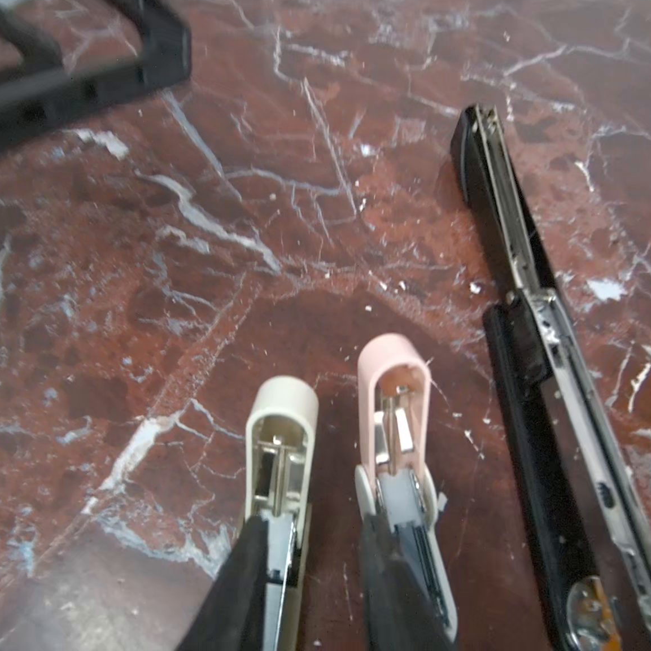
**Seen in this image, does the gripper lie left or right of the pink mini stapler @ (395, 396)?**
left

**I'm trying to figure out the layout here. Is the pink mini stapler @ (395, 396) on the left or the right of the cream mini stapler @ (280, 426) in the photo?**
right

